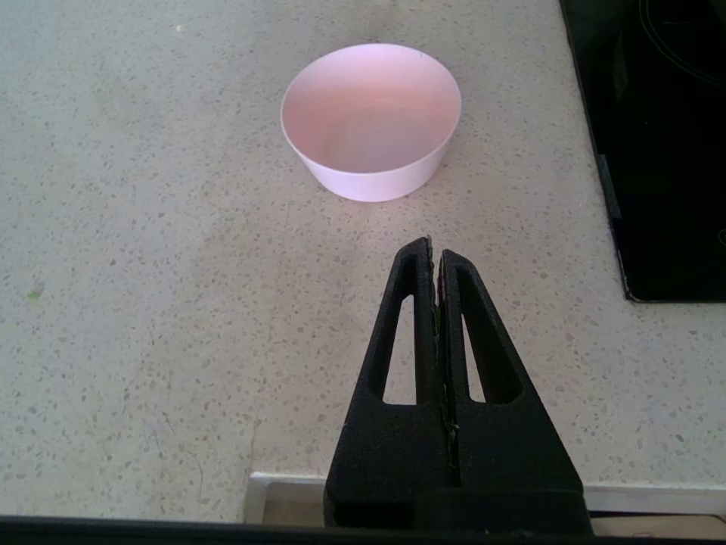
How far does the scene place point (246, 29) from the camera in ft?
1.56

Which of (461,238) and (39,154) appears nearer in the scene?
(461,238)

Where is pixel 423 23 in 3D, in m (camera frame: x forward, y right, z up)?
(0.454, 0.057, 0.230)

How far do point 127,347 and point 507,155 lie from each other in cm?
29.6

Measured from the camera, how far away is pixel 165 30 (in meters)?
0.49

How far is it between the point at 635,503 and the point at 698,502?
0.104 ft

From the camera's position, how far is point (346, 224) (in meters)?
0.35

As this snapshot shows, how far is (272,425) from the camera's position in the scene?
28.6cm

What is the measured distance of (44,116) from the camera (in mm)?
444

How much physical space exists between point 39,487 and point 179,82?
0.34 metres

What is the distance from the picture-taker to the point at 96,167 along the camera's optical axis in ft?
1.33

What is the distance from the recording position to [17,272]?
1.185 feet

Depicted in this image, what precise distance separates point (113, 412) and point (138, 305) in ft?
0.23

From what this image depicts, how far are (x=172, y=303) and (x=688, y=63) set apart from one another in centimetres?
43.4

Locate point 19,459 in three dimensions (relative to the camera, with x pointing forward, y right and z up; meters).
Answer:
(0.296, -0.204, -0.111)

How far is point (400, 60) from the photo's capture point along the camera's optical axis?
367 mm

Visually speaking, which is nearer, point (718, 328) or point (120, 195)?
point (718, 328)

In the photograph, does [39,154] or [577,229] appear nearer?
[577,229]

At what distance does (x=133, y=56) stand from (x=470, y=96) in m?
0.32

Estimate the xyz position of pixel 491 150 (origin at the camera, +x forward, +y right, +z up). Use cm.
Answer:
(36.9, 9.8, 9.2)

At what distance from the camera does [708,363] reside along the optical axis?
0.27 metres
